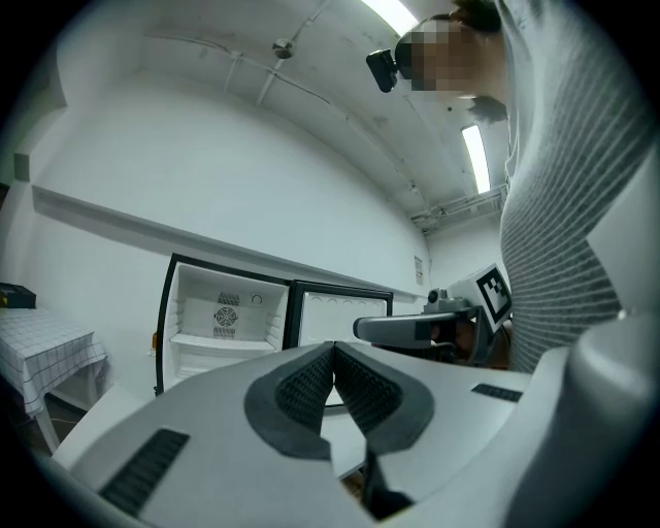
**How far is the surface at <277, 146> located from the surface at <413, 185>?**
1.936 m

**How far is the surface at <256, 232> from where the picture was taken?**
1.067 m

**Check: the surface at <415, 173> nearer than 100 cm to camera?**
no

